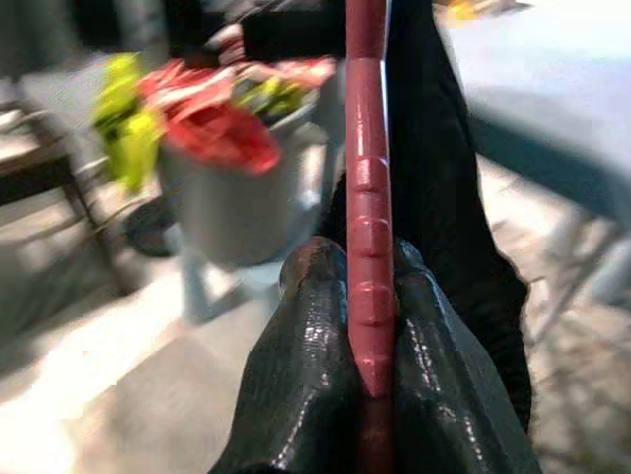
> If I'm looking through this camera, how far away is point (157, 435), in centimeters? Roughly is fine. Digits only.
85
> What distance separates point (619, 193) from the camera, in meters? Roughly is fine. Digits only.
0.27
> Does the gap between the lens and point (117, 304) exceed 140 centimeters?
Nope
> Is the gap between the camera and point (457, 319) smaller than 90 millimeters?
Yep
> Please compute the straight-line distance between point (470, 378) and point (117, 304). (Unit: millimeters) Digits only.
1160
